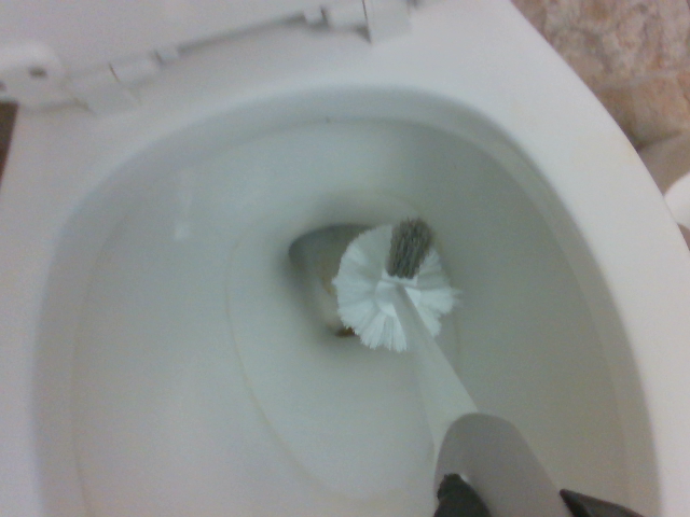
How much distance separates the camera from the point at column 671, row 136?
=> Around 66.7 cm.
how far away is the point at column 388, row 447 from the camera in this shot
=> Around 46.3 cm.
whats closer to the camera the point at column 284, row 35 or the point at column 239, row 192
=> The point at column 284, row 35.
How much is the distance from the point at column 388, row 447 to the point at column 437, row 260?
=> Around 13.8 cm.
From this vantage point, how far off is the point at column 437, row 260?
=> Around 47.5 cm.
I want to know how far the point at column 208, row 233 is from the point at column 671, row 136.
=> Around 48.6 cm.
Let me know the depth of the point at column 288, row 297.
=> Around 54.4 cm.
